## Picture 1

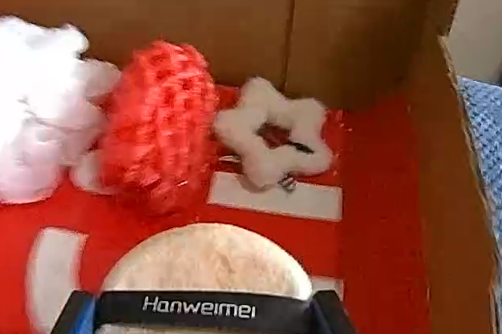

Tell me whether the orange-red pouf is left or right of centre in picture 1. left
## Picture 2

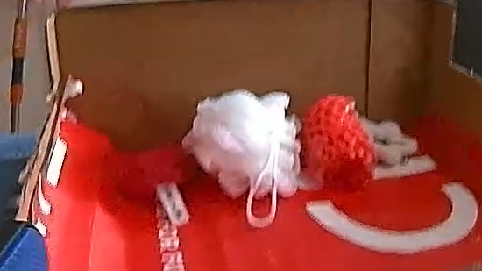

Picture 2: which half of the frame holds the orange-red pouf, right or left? right
